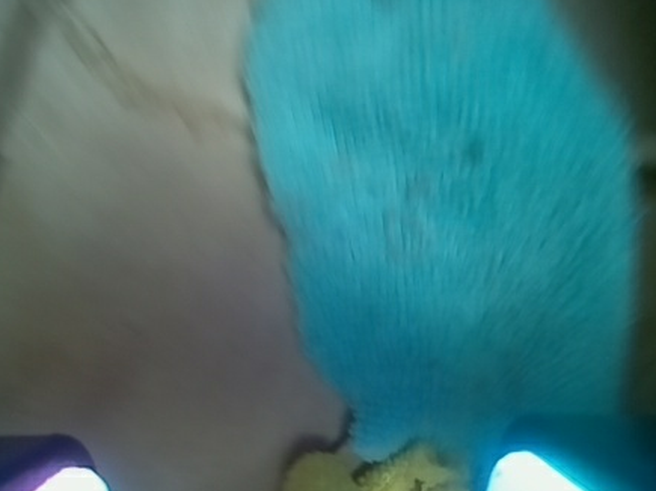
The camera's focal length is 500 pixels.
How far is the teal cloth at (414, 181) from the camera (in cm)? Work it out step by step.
Actual size ≈ 7.4 cm
Edge pixels: (276, 215), (625, 130)
Size in pixels = sqrt((625 - 276)^2 + (215 - 130)^2) = 359 px
Depth = focal length * actual size / size in pixels = 500 * 7.4 / 359 = 10.3 cm
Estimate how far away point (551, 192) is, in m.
0.10
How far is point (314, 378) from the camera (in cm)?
10.9
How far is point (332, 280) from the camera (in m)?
0.10
